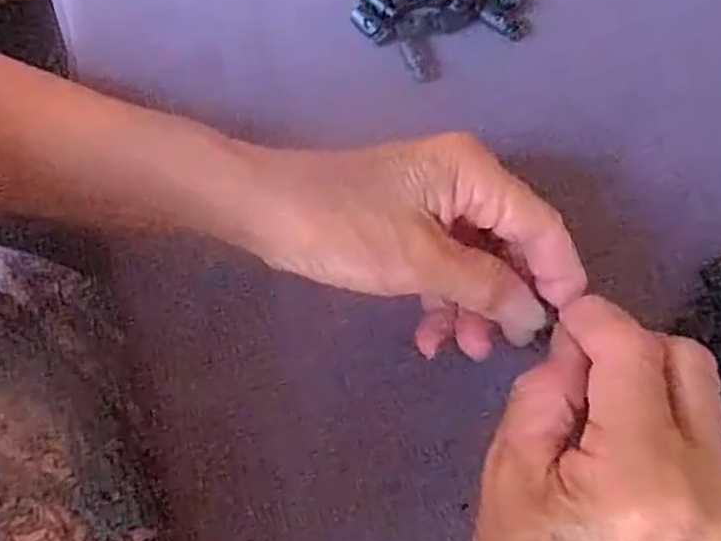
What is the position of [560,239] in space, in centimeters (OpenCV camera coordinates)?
(7.3, -1.3, 26.6)

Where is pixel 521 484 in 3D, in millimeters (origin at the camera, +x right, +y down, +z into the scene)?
(49, 66, 231)

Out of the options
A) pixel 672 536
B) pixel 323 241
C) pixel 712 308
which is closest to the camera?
pixel 672 536

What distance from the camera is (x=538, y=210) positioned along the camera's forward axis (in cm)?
26.4

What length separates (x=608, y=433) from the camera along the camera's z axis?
21.6 centimetres

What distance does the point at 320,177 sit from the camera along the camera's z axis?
24.2 centimetres

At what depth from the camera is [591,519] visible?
8.19 inches

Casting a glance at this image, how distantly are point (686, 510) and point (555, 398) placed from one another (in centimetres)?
5.1

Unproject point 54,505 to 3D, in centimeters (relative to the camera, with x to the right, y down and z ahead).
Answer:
(-12.4, 9.4, 27.5)

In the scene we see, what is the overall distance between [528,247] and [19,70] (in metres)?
0.22

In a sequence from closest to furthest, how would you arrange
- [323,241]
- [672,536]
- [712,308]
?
[672,536], [323,241], [712,308]

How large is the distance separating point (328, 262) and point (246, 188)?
0.04 m

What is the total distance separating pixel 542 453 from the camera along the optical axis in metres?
0.23

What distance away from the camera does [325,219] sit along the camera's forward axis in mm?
239

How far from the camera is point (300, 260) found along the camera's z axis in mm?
250

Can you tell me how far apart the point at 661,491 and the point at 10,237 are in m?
0.32

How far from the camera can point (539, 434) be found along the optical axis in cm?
23.6

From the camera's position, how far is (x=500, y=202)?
259 mm

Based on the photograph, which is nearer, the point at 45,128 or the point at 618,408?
the point at 618,408

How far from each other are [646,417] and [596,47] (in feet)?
0.96

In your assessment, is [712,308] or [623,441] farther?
[712,308]

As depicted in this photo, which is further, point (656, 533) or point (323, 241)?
point (323, 241)

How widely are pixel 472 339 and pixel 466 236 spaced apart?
0.133 ft
